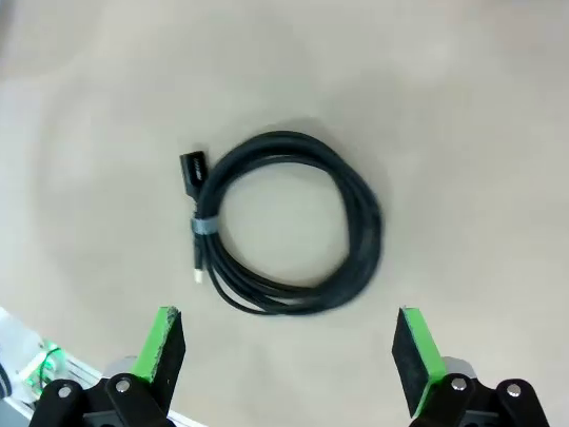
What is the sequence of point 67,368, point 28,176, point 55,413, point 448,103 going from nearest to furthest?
point 55,413 → point 448,103 → point 28,176 → point 67,368

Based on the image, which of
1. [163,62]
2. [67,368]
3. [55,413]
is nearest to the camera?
[55,413]

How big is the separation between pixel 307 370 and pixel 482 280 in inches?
6.41

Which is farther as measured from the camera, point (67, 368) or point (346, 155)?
point (67, 368)

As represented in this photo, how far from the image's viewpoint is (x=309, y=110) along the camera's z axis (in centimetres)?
24.4

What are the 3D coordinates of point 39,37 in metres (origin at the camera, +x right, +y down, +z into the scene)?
(-0.222, -0.162, 0.270)

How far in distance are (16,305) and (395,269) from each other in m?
0.45

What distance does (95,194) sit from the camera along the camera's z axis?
30.5cm

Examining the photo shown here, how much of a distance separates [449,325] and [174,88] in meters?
0.27

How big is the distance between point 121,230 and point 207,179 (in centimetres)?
10.6

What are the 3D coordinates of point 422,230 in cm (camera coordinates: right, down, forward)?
(9.5, 1.1, 25.1)

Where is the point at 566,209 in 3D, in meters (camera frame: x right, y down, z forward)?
(0.202, -0.004, 0.220)

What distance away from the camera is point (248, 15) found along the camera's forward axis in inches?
9.11

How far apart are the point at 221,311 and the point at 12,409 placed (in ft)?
2.52

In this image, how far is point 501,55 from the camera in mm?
203

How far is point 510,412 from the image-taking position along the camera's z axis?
0.08 metres

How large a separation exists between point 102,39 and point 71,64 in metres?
0.04

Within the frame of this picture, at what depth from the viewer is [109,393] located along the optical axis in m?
0.09

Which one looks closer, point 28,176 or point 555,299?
point 555,299

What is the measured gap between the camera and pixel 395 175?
0.24 m

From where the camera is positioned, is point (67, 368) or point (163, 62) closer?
point (163, 62)

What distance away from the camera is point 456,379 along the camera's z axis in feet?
0.31

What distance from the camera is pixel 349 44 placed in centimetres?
22.4
